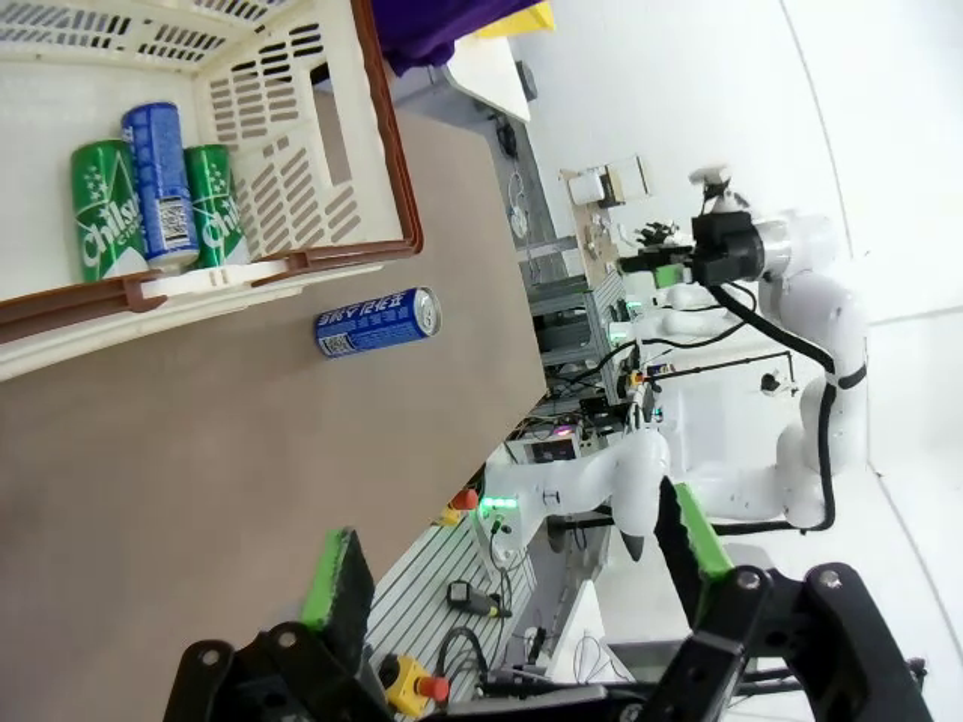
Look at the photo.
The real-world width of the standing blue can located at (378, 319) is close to 2.0 in.
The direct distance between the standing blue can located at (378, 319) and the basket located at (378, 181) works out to 7.1 in.
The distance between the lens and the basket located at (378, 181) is 15.0 in.
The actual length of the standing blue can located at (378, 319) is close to 5.5 in.
